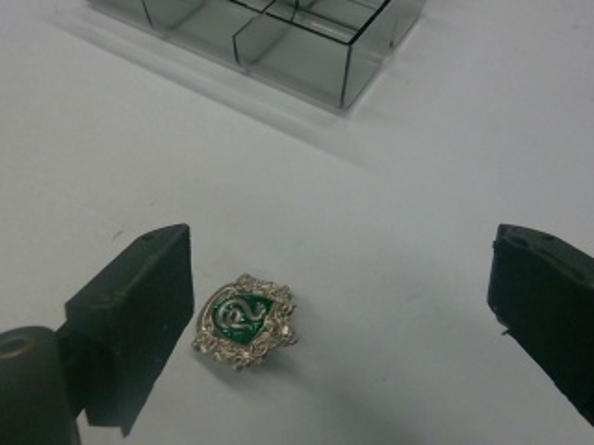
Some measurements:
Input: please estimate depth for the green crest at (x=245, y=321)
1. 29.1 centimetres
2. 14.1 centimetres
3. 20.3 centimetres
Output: 2
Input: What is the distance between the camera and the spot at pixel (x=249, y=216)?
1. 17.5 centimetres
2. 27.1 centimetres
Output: 1
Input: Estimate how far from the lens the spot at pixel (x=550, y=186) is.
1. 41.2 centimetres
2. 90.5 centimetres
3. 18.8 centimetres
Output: 3
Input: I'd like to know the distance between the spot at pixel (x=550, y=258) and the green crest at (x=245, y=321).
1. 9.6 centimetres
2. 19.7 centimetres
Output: 1
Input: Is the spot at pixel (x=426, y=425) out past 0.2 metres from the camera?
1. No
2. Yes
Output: 1
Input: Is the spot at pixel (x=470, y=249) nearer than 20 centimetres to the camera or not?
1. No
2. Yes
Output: 2
